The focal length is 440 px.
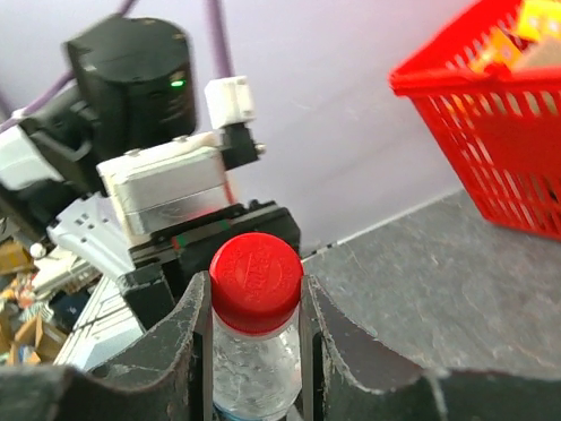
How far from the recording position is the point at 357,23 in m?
0.65

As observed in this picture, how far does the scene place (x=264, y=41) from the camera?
66.4 centimetres

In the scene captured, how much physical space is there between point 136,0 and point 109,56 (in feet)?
1.60

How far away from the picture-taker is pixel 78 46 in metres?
0.23

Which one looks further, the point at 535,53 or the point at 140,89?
the point at 535,53

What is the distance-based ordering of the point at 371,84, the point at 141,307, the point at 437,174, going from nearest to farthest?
the point at 141,307 < the point at 371,84 < the point at 437,174

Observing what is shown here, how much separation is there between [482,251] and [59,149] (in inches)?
19.47

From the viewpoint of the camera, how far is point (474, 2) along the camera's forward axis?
0.56m

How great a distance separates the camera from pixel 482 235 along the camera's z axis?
1.922 ft

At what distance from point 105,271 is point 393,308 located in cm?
35.6

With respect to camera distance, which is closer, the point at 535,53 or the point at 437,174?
the point at 535,53

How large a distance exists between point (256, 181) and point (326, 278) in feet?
0.70

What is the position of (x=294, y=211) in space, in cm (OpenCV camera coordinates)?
(2.5, 0.2, 80.4)

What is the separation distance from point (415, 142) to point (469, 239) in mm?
207

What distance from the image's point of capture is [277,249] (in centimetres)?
14.6

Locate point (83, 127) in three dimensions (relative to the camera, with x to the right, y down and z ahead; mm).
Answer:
(-127, -53, 282)

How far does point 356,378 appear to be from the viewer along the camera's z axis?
6.7 cm

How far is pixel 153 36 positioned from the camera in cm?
23.4

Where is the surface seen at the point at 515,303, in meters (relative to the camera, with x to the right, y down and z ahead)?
(0.252, 0.101, 0.478)

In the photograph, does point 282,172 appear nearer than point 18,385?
No

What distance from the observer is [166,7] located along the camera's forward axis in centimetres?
64.5

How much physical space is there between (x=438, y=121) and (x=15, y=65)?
2.082 ft

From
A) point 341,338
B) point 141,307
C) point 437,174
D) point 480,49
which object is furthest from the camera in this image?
point 437,174
